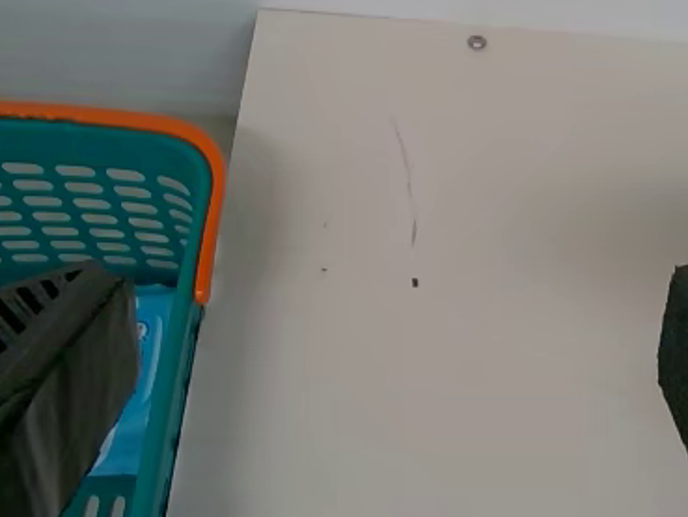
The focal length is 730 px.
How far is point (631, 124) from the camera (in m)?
0.540
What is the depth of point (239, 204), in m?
0.477
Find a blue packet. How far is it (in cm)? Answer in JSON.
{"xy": [120, 456], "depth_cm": 50.1}
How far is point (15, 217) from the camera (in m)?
0.523
